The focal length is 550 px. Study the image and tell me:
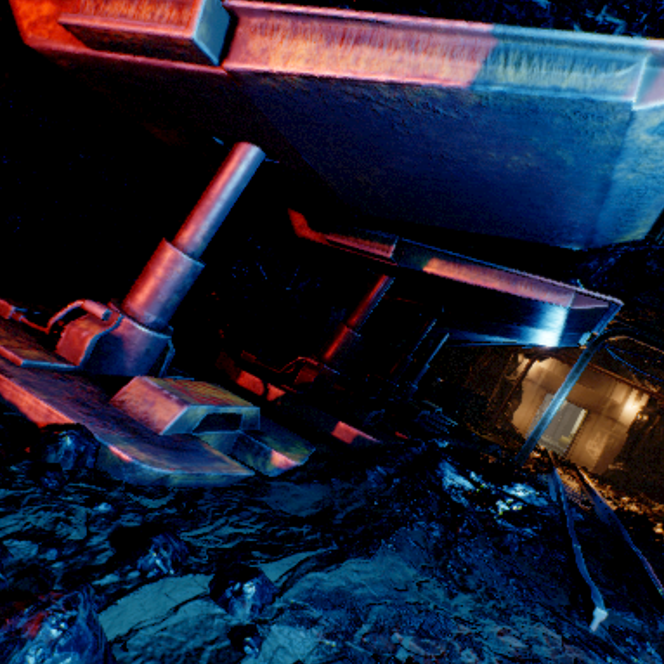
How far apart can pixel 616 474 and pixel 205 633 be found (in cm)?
2259

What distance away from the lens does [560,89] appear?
183 centimetres

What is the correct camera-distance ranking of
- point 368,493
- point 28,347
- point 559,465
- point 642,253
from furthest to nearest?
point 559,465, point 642,253, point 368,493, point 28,347

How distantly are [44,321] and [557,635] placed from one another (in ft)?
11.6

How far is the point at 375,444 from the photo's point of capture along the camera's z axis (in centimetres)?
501

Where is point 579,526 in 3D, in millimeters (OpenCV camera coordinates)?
(3093, 2423, 6484)

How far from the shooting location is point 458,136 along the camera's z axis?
231 cm

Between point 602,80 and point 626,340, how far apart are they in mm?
19339

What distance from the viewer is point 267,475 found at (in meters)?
3.18

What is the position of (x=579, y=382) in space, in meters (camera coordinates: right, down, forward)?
(10.19, 2.10, 21.80)

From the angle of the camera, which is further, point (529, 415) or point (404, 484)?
point (529, 415)

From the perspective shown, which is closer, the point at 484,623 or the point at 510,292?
the point at 484,623

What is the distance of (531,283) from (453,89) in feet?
9.66

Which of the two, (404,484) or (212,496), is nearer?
(212,496)

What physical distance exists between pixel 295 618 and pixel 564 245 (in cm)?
259

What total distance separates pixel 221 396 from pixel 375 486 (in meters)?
1.54

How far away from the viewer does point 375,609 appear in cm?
221

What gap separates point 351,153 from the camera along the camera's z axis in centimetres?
281

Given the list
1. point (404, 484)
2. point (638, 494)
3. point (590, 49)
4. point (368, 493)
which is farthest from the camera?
point (638, 494)

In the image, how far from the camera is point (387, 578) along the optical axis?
2542 mm

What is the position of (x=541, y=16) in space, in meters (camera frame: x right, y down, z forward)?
(0.73, -1.08, 1.96)

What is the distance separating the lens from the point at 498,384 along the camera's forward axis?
2133cm

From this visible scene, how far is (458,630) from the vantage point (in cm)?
235
